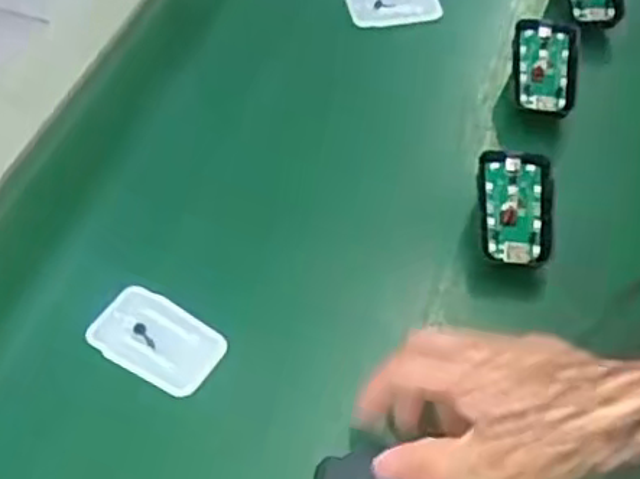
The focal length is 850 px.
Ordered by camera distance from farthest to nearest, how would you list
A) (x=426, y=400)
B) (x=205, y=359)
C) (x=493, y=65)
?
(x=493, y=65), (x=205, y=359), (x=426, y=400)

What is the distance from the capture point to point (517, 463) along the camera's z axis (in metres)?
0.338

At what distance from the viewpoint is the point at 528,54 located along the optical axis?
0.569m

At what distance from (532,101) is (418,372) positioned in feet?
0.797

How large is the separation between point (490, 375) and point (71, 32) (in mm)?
421

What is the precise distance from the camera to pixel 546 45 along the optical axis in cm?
57.0

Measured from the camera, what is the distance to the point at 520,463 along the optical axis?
33.7 cm

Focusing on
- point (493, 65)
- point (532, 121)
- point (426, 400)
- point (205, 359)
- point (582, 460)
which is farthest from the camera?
point (493, 65)

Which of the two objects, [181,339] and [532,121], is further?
[532,121]

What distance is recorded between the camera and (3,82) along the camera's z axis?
0.570 metres

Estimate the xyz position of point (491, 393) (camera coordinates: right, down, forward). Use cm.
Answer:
(7.2, 6.5, 35.6)

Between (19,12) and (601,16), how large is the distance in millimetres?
415

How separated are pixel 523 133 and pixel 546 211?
0.088 meters

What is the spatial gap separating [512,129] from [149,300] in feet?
0.881

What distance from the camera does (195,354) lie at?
448 millimetres

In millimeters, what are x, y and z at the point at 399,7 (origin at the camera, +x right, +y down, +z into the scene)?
(59, -172, 629)

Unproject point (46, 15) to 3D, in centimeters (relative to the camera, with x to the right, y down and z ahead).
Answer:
(-19.5, -16.0, 60.2)

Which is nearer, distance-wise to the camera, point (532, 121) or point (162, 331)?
point (162, 331)

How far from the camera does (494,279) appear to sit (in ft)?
1.588

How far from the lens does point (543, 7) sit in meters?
0.665

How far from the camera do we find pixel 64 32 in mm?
617

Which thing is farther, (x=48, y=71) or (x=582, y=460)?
(x=48, y=71)

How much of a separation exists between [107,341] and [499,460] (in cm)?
21.7
